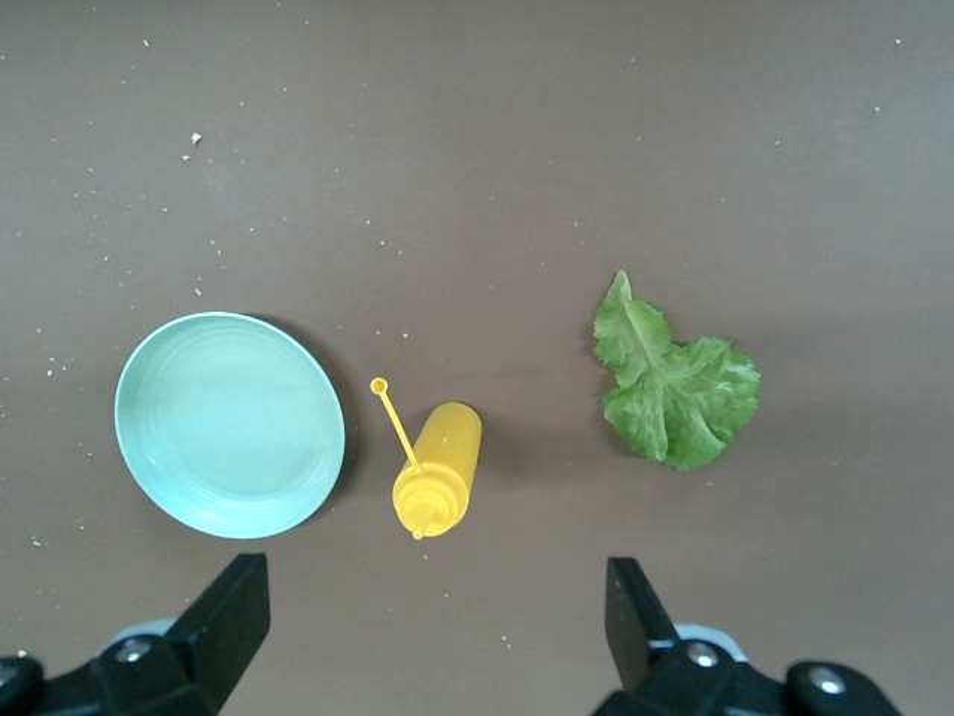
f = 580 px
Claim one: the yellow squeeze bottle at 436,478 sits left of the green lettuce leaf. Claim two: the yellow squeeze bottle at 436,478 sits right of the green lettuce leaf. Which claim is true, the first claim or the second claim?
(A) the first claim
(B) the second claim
A
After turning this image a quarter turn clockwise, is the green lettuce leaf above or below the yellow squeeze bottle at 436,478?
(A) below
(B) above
A
